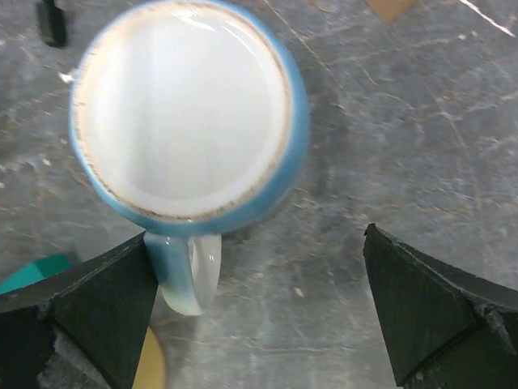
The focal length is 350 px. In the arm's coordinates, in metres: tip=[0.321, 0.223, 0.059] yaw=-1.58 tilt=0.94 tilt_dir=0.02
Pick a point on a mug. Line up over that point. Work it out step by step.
Mug: pixel (188, 119)
Spot straight below the gripper: (268, 229)
Gap right in the image: about -0.020 m
Gap up in the image: about 0.038 m
Image right, in the arm's axes = (cos(yaw), sin(yaw)) = (cos(-1.58), sin(-1.58)) = (-0.009, -1.000)
Image up, in the arm's axes = (-sin(yaw), cos(yaw)) = (1.000, -0.009)
Move = gap right * image right + gap up * image up = -0.020 * (-0.009, -1.000) + 0.038 * (1.000, -0.009) = (0.038, 0.020) m
New position = tip + move = (0.321, 0.223) + (0.038, 0.020) = (0.359, 0.243) m
Distance to move = sqrt(0.038^2 + 0.020^2) = 0.043 m
Lined up before the move (within 0.02 m)? 0.043 >= 0.02, so no
